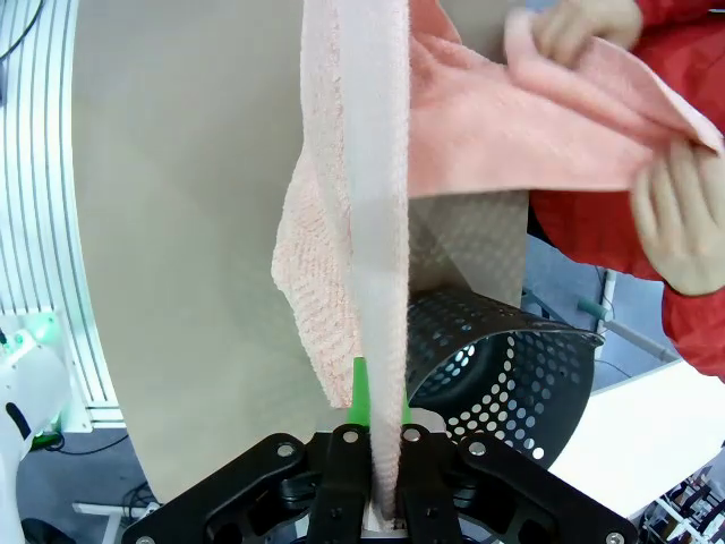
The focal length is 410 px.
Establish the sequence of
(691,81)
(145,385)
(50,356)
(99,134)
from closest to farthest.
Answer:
(691,81)
(99,134)
(145,385)
(50,356)

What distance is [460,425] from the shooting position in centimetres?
56.7

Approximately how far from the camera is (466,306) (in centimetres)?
43.4

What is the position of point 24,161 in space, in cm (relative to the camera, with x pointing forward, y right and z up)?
(48.1, -55.4, 19.2)

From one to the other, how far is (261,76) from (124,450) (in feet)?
5.598

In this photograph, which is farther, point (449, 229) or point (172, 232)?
point (449, 229)

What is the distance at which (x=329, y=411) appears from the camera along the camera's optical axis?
1.859 ft

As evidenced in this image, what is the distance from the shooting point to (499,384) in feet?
1.849

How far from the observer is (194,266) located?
46.5 centimetres

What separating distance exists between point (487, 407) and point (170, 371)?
44.7 cm

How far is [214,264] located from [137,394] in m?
0.221

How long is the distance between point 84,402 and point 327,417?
462mm

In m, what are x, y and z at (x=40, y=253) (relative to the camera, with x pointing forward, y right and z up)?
(0.526, -0.536, 0.043)

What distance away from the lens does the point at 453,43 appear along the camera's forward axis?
16.26 inches

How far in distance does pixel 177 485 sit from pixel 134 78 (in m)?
0.582

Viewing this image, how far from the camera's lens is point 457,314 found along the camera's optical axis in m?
0.416

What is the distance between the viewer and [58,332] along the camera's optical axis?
55.7 cm

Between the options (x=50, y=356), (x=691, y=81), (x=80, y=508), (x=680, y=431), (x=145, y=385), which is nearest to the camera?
(x=691, y=81)

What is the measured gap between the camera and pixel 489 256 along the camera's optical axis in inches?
22.02

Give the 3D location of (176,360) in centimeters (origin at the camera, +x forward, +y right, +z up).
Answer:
(49.1, -24.6, -10.7)

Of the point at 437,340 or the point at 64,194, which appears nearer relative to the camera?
the point at 437,340

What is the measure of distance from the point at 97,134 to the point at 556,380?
63.3 cm

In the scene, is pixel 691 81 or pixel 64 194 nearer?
pixel 691 81
